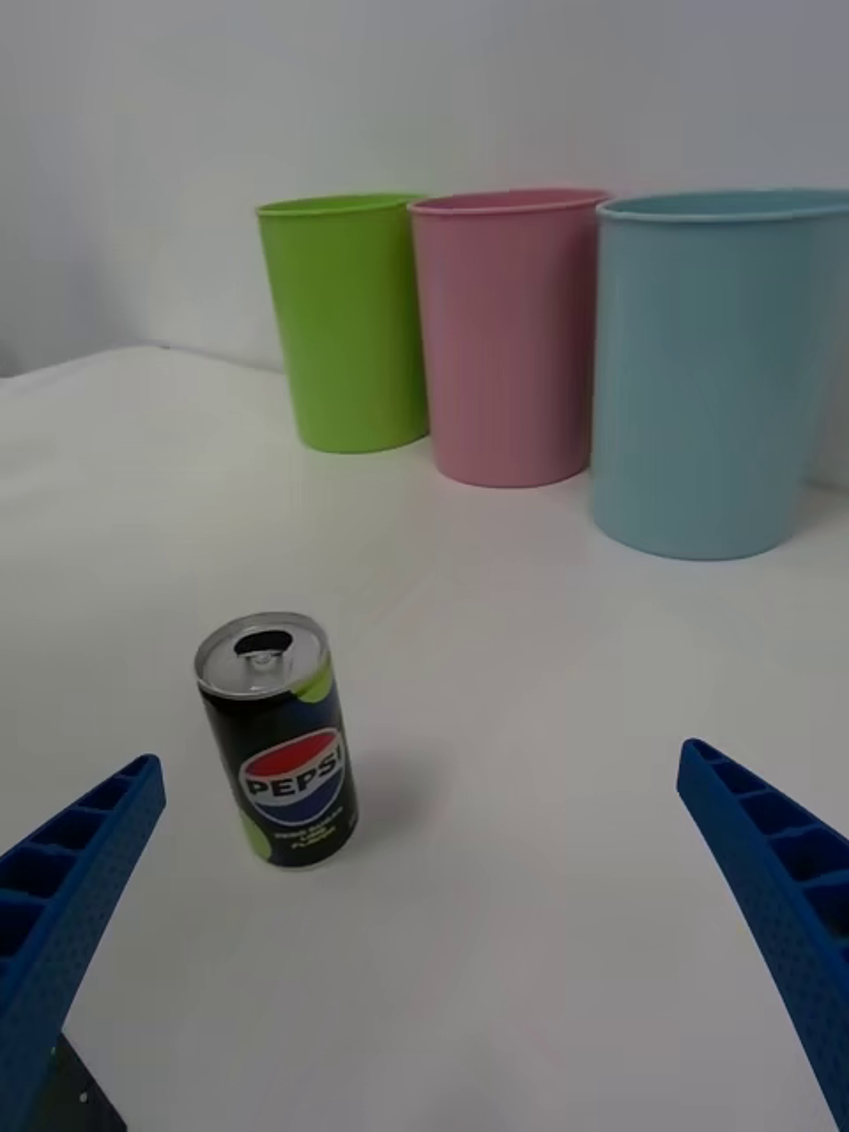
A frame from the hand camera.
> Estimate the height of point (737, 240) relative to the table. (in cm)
It's 20.7 cm up.
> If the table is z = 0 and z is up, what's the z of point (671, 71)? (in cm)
Its height is 29.6 cm.
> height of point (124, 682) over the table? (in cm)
Its height is 0.0 cm.
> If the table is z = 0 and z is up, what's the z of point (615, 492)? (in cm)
It's 3.6 cm up.
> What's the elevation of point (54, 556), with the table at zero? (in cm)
Its height is 0.0 cm.
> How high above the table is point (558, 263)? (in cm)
Its height is 18.0 cm.
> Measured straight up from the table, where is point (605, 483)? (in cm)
It's 3.9 cm up.
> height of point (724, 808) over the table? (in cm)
It's 16.2 cm up.
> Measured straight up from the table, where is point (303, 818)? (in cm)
It's 3.2 cm up.
